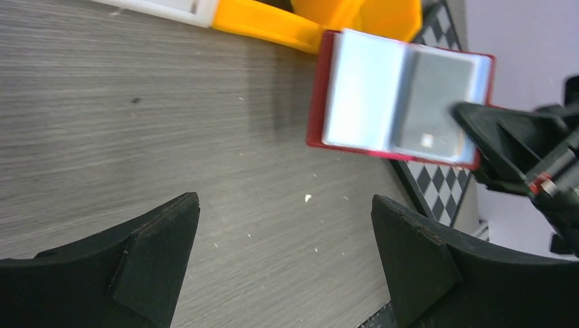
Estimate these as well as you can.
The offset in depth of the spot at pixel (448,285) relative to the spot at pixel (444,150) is -0.18 meters.
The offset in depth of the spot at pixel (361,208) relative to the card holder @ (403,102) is 0.14 meters.
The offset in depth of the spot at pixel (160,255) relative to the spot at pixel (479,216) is -0.57 meters.
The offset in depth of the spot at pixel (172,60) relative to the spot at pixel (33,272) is 0.19 meters.
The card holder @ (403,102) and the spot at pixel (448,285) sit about 0.21 meters from each other.
